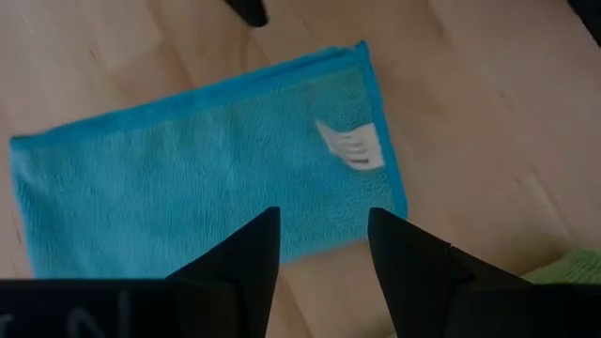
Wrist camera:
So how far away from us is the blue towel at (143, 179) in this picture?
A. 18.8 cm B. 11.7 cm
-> A
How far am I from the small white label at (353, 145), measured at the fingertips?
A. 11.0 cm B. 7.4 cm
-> B
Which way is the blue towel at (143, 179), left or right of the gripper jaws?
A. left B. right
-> A
